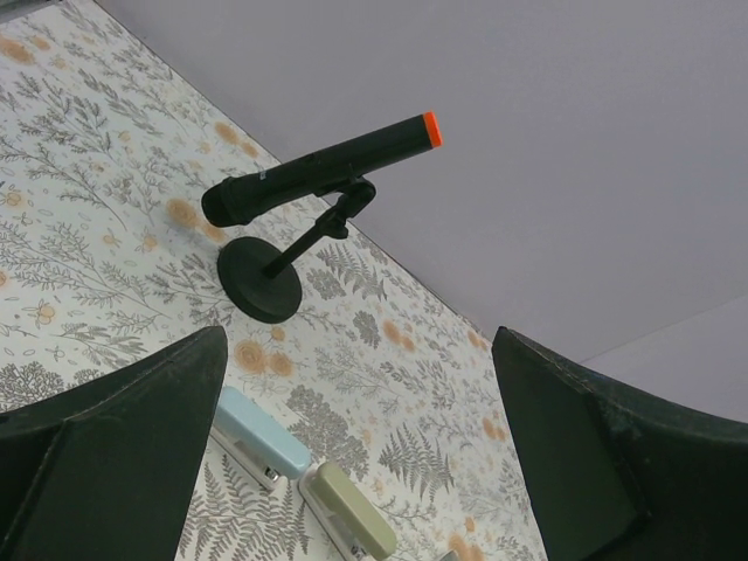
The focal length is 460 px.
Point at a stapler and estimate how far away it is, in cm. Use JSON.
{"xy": [271, 455], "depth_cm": 39.3}
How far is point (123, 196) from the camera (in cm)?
46.9
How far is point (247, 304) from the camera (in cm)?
50.8
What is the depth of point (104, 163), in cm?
47.3
